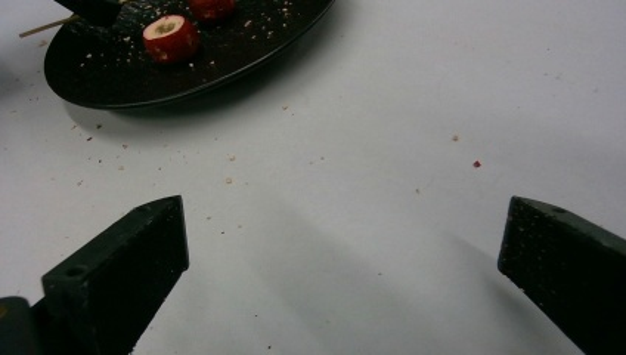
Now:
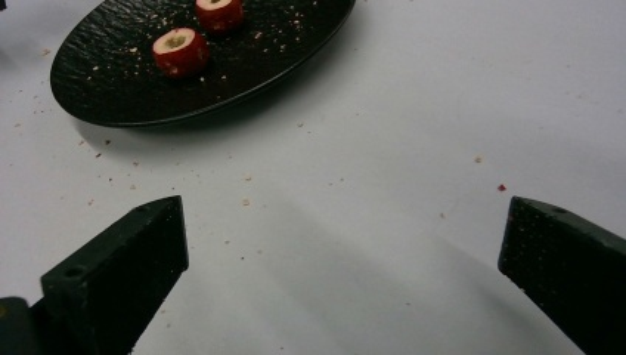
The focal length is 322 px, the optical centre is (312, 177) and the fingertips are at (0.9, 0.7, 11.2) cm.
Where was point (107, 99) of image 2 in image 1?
[98, 84]
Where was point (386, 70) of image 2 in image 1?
[370, 55]
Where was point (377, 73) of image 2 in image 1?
[361, 58]
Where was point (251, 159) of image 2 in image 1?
[237, 140]
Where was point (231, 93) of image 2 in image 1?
[216, 76]
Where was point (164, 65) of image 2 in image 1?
[154, 51]
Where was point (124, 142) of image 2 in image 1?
[114, 126]
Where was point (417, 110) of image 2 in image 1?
[399, 92]
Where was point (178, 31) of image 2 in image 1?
[168, 18]
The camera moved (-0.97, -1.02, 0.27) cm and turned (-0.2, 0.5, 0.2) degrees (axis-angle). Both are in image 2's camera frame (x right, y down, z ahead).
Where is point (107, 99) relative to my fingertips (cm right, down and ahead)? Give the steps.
Match in image 1: (98, 84)
Lens distortion: small
Corrected for the turn = (98, 84) rotated by (0.2, -0.5, -0.2) degrees = (93, 83)
Shift in y = 83 − 99 = -16 px
Pixels from centre = 83 − 177 = -94 px
Depth = (focal length × move down − pixels from centre × move ahead) ÷ shift = (322 × (-1.02) − (-94) × 0.27) ÷ (-16) = (-328.44 − (-25.38)) ÷ (-16) = -303.06 ÷ (-16) = 18.9 cm
Right of the camera ≈ -12.2 cm
Down from the camera ≈ -4.6 cm
Offset = (right, down, depth) − fingertips = (-12.2, -4.6, 18.9) − (0.9, 0.7, 11.2) = (-13.1, -5.3, 7.7) cm
Would the fingertips close on that exact spot? no
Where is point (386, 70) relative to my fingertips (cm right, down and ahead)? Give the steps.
Match in image 1: (370, 55)
Lens distortion: small
Corrected for the turn = (370, 55) rotated by (0.2, -0.5, -0.2) degrees = (367, 54)
Shift in x = 367 − 386 = -19 px
Pixels from centre = 367 − 312 = 55 px
Depth = (focal length × move right − pixels from centre × move ahead) ÷ shift = (322 × (-0.97) − 55 × 0.27) ÷ (-19) = (-312.34 − 14.85) ÷ (-19) = -327.19 ÷ (-19) = 17.2 cm
Right of the camera = (x − centre x) × depth ÷ focal length = (386 − 312) × 17.2 ÷ 322 = 4.0 cm
Down from the camera = (y − centre y) × depth ÷ focal length = (70 − 177) × 17.2 ÷ 322 = -5.7 cm
Offset = (right, down, depth) − fingertips = (4.0, -5.7, 17.2) − (0.9, 0.7, 11.2) = (3.1, -6.4, 6.0) cm
Would the fingertips close on that exact spot? no
